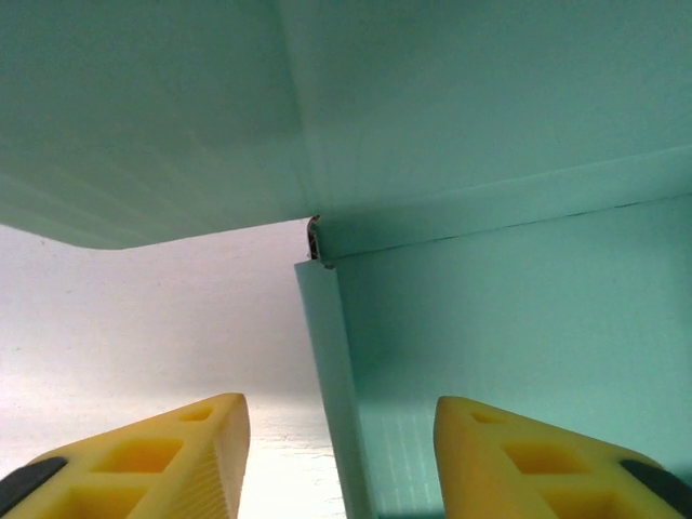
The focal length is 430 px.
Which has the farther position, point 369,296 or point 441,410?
point 369,296

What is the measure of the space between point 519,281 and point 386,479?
7.2cm

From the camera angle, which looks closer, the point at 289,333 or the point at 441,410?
the point at 441,410

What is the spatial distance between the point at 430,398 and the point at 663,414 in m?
0.072

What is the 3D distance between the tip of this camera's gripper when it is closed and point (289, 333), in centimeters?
3.8

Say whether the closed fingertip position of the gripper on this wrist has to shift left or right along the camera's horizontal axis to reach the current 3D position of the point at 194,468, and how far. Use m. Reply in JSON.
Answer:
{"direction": "left", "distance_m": 0.024}

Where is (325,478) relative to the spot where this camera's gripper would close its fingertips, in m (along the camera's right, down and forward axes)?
(-0.007, 0.031, 0.033)

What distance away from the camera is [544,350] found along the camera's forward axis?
0.127 meters

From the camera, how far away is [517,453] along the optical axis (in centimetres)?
7.1

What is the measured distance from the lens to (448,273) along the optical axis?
0.415ft

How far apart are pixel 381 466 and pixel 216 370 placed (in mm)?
58

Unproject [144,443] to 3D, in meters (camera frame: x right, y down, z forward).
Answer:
(-0.033, 0.031, 0.070)

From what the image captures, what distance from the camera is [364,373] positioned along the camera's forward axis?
0.126 m

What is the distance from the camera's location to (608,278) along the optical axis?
0.127 m

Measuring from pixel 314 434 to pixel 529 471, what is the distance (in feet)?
0.225

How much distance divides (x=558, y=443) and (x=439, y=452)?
0.093ft

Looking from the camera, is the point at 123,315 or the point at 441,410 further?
the point at 123,315

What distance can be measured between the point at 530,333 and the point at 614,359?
0.091 ft

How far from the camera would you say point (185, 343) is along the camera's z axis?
12.3 cm

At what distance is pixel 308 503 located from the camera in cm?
12.6

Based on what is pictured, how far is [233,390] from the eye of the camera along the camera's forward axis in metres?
0.124

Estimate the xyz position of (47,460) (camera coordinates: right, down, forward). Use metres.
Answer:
(-0.044, 0.030, 0.063)

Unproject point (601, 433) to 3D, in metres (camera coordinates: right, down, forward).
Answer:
(0.079, 0.053, 0.128)

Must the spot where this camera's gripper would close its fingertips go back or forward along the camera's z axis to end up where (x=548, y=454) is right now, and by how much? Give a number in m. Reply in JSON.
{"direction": "back", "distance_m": 0.022}

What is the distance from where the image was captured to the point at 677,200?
0.124 m
